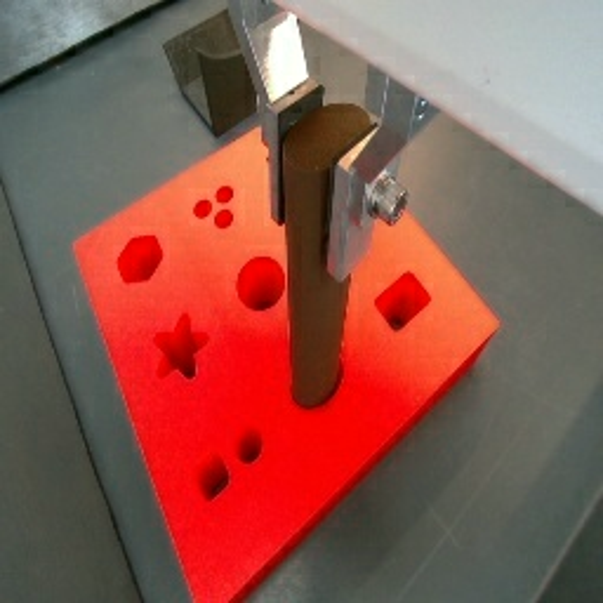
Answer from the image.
Hey, which is nearer the camera, pixel (90, 524) or pixel (429, 203)?
Answer:
Pixel (90, 524) is closer to the camera.
Please verify whether the lens is less than 100 cm from pixel (170, 29). (Y/N)
Answer:
Y.
Which is further into the scene, pixel (340, 446) or pixel (491, 156)?
Answer:
Pixel (491, 156) is farther.
Can you tell how far pixel (232, 382) is from the camera? Use centimeters.
Answer:
Pixel (232, 382) sits about 23.7 cm away.
Depth estimate for pixel (137, 491), please. Use centimeters.
Answer:
Somewhere near 25.8 cm.
